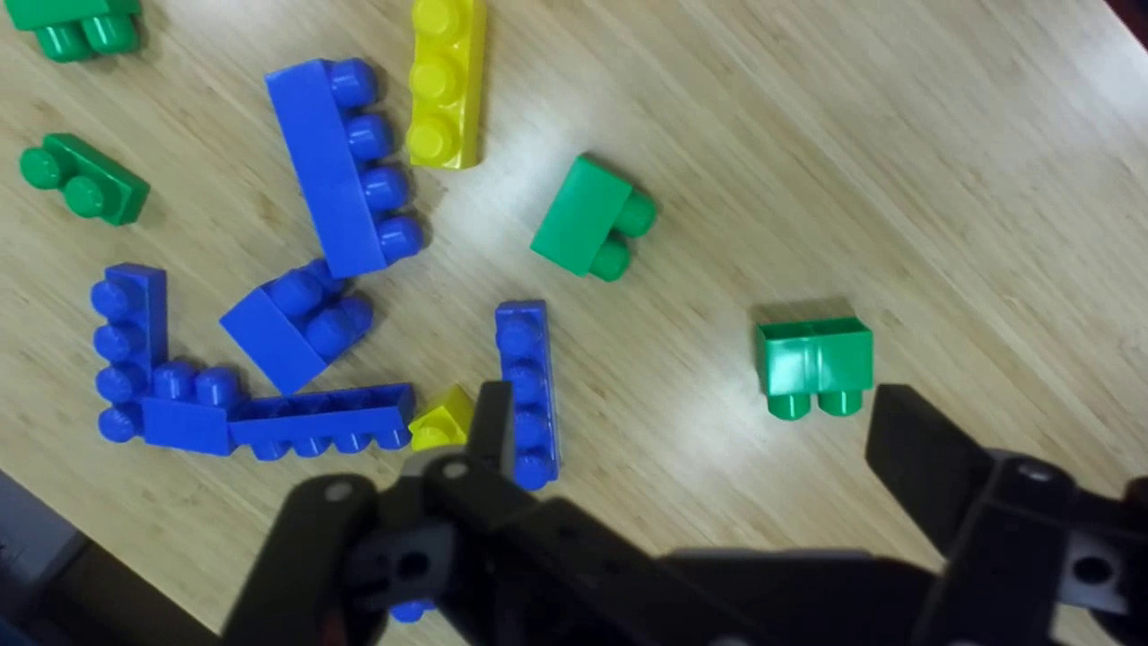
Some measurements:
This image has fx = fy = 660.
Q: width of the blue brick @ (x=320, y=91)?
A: 6.0 cm.
